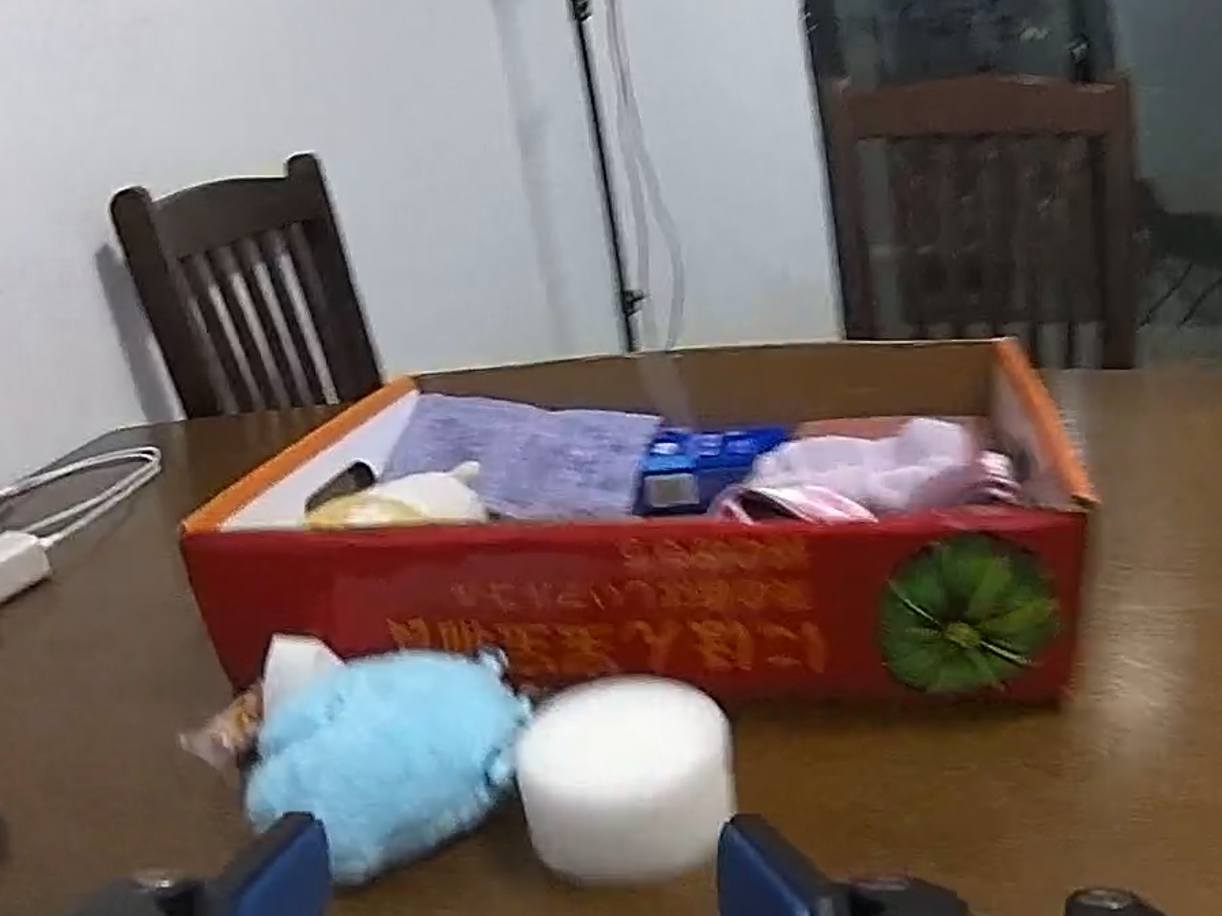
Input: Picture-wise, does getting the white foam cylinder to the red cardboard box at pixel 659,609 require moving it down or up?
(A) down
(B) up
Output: B
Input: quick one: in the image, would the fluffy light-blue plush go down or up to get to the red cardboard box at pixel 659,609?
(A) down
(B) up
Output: B
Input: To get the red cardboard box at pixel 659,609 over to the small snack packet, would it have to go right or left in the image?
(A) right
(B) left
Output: B
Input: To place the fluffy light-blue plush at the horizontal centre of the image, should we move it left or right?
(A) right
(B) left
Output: A
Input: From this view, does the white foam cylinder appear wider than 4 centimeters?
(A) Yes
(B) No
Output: A
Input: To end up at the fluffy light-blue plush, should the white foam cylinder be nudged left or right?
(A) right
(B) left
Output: B
